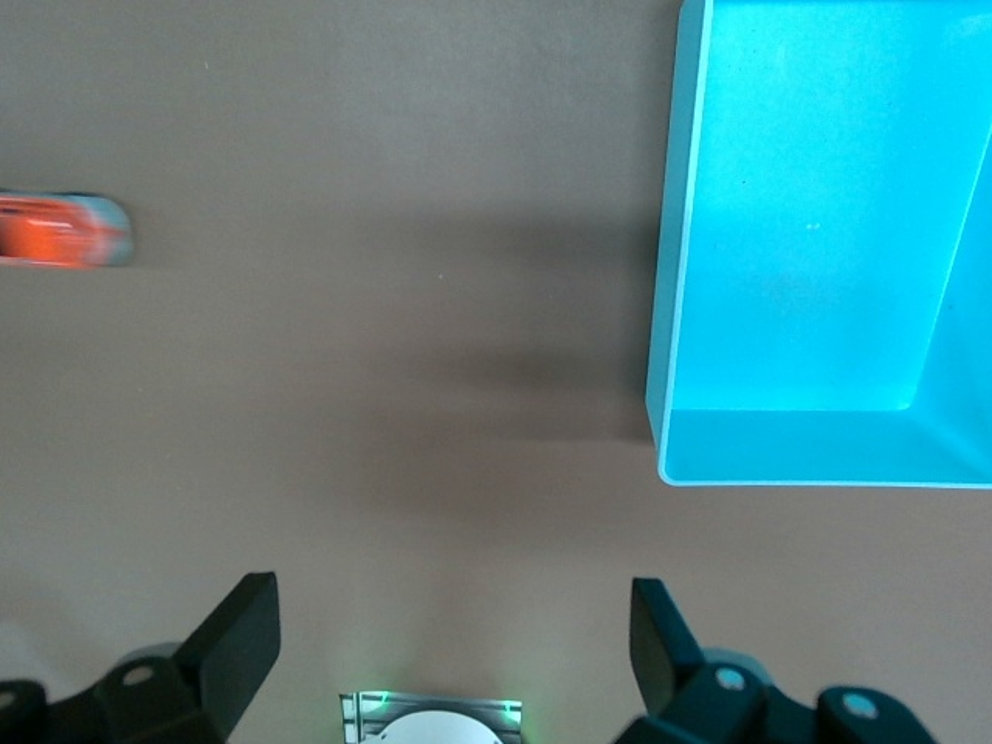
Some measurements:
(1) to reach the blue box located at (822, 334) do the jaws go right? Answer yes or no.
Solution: Yes
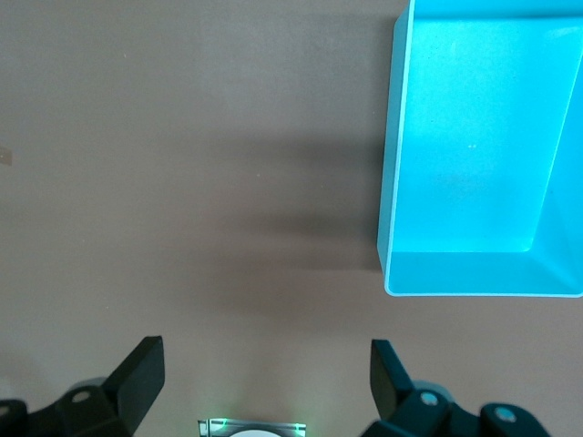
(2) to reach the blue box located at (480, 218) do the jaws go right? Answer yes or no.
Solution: Yes
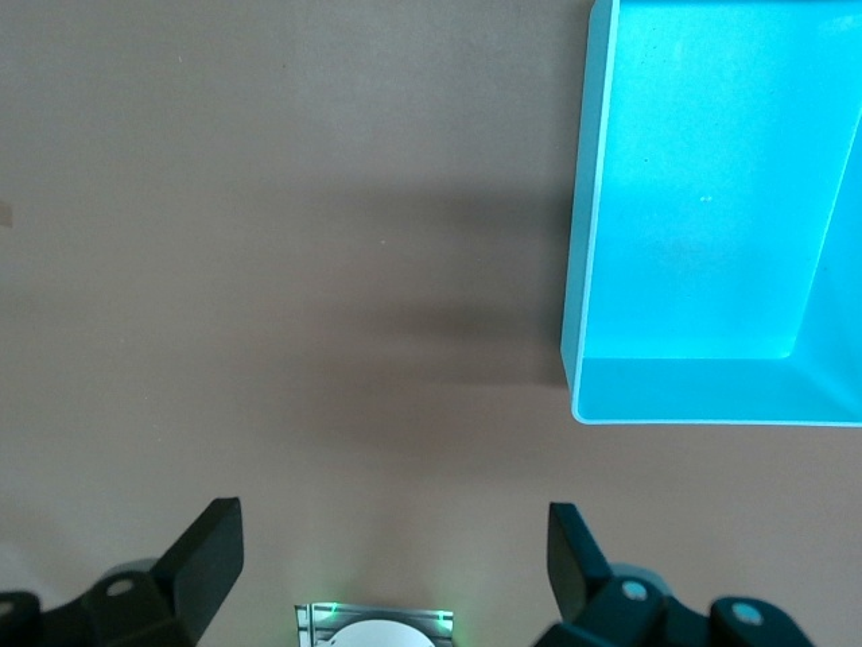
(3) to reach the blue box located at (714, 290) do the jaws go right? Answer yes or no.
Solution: Yes
